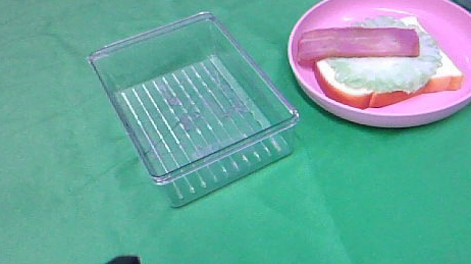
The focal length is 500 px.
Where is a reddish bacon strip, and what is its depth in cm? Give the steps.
Position in the image: (335, 41)
Edges: (298, 47), (418, 39)
Size in pixels = sqrt((418 - 298)**2 + (47 - 39)**2) = 120 px
Actual size ~ 12.5 cm
Depth = focal length * actual size / size in pixels = 500 * 12.5 / 120 = 52.1 cm
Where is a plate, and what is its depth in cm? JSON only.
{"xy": [462, 36], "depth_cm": 55.0}
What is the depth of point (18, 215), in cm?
43.3
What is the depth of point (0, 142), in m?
0.49
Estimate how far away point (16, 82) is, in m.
0.55
